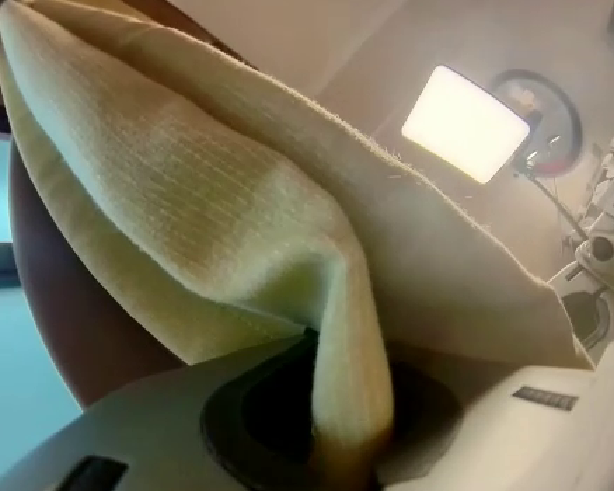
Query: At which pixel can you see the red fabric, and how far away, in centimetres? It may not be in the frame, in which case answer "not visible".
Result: not visible
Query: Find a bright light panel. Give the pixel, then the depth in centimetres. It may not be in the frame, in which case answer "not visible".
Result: (467, 124), 53.8 centimetres
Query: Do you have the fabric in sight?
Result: yes
